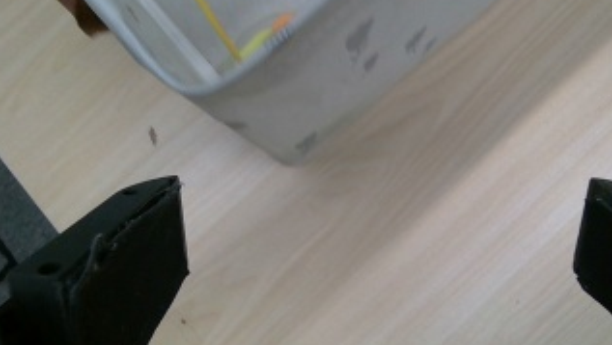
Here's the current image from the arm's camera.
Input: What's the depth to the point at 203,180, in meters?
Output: 0.342 meters
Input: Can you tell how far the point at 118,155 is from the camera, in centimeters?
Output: 35.7 centimeters
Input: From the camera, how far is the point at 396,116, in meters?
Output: 0.324 meters
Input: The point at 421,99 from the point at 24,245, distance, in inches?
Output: 43.0 inches
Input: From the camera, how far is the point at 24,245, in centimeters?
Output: 106.2 centimeters
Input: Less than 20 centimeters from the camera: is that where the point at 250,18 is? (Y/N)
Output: N
